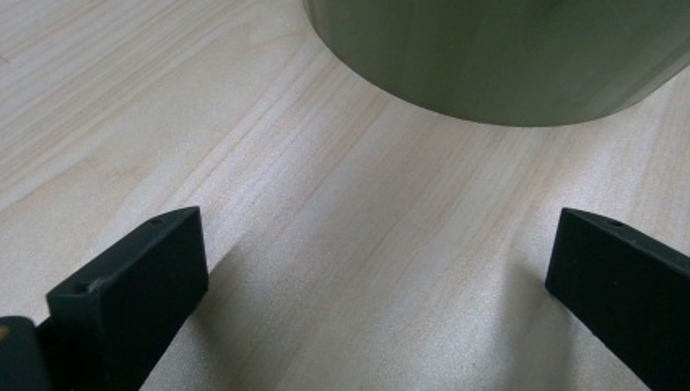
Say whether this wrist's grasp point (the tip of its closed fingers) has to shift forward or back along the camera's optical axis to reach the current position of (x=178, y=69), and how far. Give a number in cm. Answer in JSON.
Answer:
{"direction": "forward", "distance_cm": 2.4}

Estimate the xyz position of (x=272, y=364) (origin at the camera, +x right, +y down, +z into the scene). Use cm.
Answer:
(-1.9, 4.3, 9.1)

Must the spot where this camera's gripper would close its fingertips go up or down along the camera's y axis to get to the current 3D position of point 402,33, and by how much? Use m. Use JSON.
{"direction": "up", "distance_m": 0.056}

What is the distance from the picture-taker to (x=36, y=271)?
0.330ft

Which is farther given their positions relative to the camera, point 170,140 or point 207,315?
point 170,140

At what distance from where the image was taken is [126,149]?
11.9cm

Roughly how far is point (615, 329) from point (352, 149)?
0.272ft

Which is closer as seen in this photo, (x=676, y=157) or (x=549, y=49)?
(x=549, y=49)

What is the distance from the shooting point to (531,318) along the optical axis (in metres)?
0.095

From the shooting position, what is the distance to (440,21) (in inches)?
3.78

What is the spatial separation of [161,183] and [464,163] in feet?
0.324

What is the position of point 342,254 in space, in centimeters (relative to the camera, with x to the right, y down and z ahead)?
(-0.1, 1.7, 10.3)

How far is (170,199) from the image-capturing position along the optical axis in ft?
0.364

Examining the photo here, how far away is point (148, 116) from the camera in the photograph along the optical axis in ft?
0.412

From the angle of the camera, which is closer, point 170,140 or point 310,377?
point 310,377

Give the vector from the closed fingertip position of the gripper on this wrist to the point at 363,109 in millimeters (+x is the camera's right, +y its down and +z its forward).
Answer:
(-3, -38, 14)

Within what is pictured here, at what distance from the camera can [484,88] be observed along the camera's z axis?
11.1cm

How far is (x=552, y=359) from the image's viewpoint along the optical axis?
91 mm

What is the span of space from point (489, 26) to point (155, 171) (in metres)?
0.109

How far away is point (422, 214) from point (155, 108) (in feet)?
0.332

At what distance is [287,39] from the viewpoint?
5.64 inches

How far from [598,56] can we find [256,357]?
12.2 cm

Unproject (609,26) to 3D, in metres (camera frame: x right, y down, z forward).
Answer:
(0.065, -0.041, 0.086)

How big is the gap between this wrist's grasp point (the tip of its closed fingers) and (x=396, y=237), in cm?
1.1
